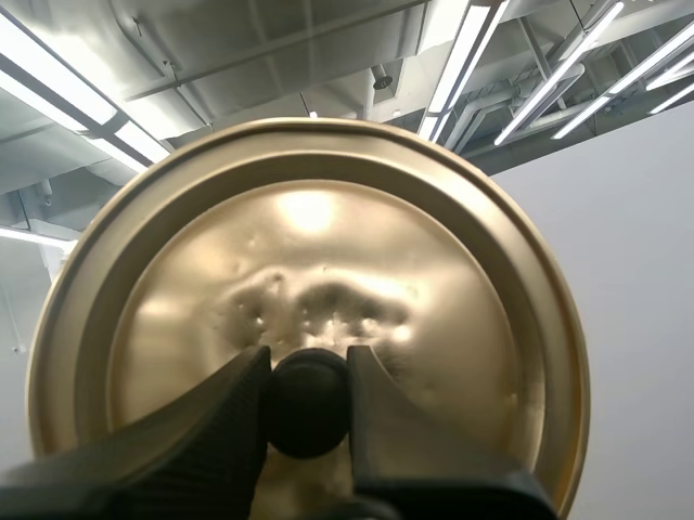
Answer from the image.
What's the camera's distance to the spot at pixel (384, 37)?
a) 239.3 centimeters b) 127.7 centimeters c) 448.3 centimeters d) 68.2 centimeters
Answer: a
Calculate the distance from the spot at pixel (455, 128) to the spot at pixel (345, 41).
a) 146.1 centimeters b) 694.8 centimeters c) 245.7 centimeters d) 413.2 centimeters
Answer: c
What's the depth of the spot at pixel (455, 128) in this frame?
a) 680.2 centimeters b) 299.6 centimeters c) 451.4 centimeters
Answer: c
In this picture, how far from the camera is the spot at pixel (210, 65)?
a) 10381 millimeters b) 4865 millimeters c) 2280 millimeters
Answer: c
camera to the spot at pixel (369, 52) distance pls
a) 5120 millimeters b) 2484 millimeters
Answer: b
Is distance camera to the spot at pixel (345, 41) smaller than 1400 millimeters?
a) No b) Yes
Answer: a
